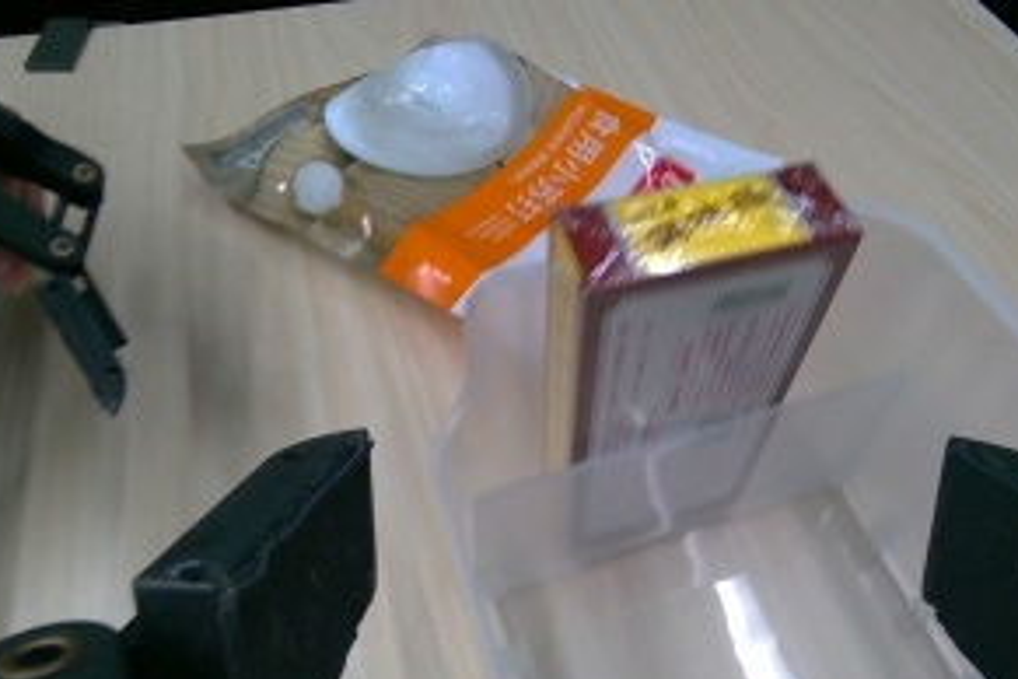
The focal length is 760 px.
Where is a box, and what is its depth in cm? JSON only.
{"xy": [697, 271], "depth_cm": 14.6}
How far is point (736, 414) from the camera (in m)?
0.200
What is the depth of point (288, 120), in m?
0.324
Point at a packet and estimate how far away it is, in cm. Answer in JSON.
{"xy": [414, 166], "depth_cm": 31.2}
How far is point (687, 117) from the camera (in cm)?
38.1
